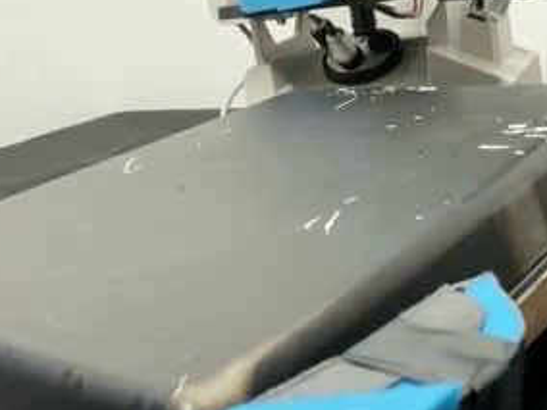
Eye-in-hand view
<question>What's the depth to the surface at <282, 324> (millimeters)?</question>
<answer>256 millimeters.</answer>
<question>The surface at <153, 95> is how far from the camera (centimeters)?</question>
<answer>126.8 centimeters.</answer>
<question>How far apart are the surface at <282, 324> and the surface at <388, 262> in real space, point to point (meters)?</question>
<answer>0.051 meters.</answer>
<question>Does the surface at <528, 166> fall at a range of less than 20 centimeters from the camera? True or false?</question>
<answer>False.</answer>
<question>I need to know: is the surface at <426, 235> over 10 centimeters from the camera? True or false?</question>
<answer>True.</answer>
